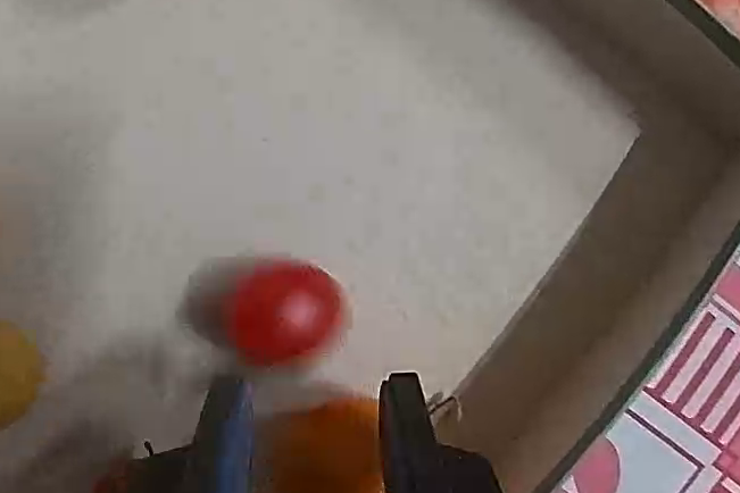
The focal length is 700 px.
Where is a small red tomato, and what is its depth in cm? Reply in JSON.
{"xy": [287, 308], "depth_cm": 14.0}
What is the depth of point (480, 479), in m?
0.09
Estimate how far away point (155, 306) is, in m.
0.17
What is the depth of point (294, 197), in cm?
16.2
